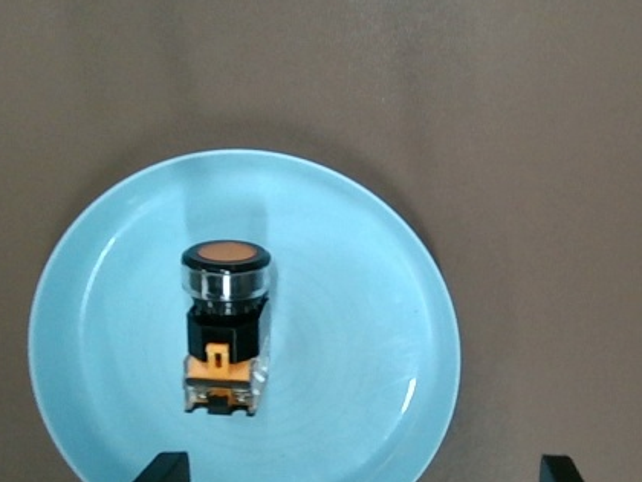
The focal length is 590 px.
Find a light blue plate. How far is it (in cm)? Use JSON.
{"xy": [347, 429], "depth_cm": 28.2}
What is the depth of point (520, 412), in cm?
29.0
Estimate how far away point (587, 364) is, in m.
0.286
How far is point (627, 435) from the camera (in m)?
0.295
